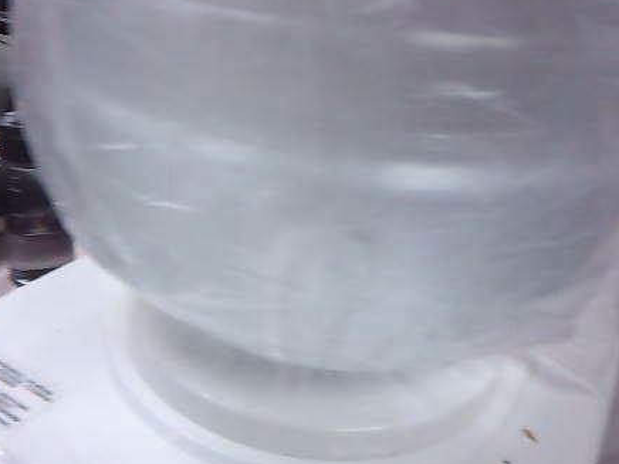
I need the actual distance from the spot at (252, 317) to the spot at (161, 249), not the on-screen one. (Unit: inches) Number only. 1.5
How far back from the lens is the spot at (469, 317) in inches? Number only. 8.7
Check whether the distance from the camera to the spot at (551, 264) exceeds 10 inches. No.
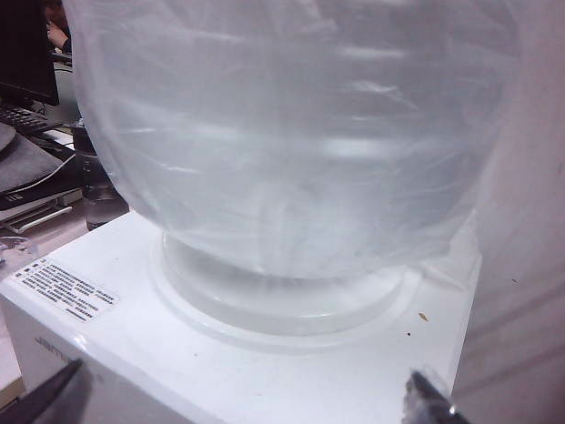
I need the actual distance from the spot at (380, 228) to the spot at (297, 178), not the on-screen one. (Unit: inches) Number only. 2.2
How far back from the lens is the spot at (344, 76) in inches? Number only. 6.2
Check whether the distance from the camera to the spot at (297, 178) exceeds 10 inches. No.
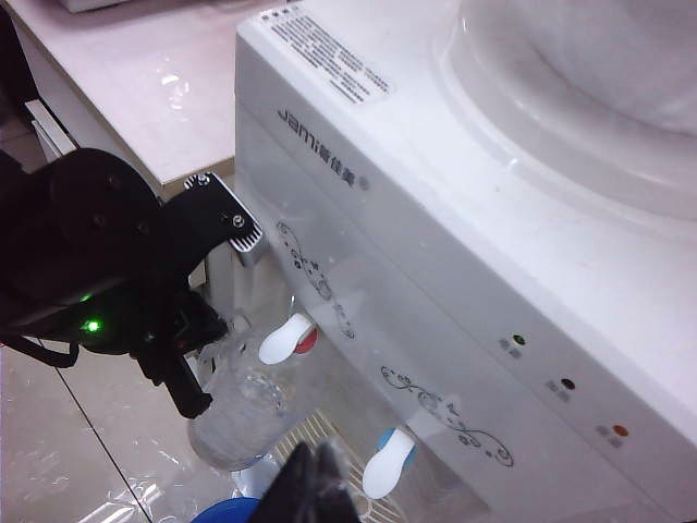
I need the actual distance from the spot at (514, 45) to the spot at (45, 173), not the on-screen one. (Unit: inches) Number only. 8.4
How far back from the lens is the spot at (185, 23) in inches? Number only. 23.6
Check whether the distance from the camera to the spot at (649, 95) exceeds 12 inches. No.
